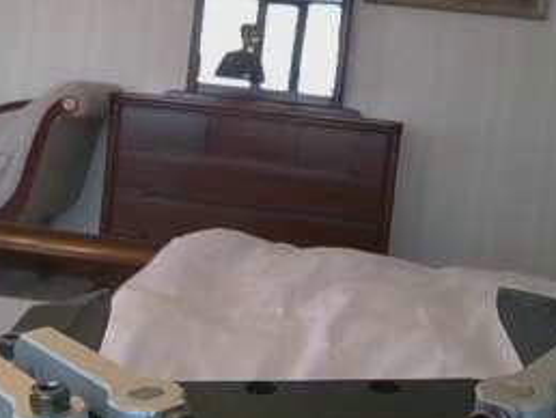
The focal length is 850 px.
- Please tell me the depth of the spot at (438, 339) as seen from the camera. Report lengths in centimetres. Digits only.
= 123.6
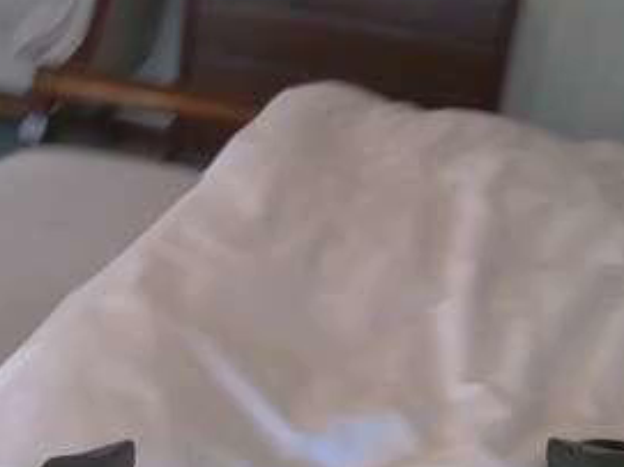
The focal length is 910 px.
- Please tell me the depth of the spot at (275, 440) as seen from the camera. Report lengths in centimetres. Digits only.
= 49.8
